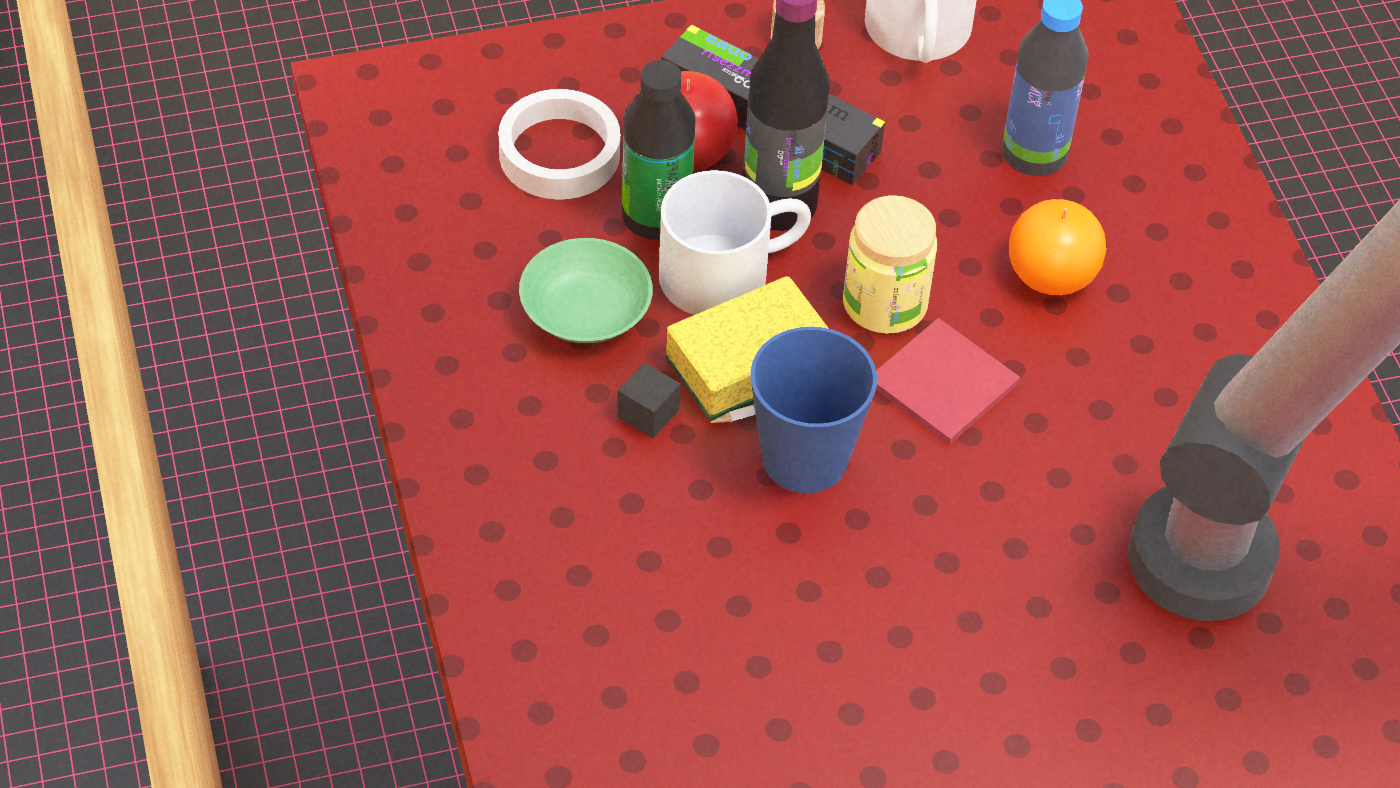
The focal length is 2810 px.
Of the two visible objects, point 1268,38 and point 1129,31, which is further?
point 1268,38

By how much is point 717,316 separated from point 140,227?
1.39 metres

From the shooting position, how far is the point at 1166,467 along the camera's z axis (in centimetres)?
188.9

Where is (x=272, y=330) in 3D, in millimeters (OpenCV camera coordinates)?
(-488, -73, 3212)

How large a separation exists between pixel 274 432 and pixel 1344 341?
1641 mm

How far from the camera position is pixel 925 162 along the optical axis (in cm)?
224.4

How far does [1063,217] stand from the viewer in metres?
2.12

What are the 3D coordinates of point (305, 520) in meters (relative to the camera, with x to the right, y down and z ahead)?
(-0.428, 0.137, 3.055)

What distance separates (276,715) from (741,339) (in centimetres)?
102.1

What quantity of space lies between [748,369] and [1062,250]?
0.26 meters

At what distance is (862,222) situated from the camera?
207.9cm

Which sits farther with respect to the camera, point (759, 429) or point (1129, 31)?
point (1129, 31)

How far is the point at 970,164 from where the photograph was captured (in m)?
2.25

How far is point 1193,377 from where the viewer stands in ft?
6.96

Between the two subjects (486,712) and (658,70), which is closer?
(486,712)

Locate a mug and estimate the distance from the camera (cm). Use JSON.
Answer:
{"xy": [920, 26], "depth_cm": 228.1}

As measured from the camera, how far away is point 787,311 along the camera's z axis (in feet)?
6.88

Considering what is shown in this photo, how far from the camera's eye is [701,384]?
206.5cm
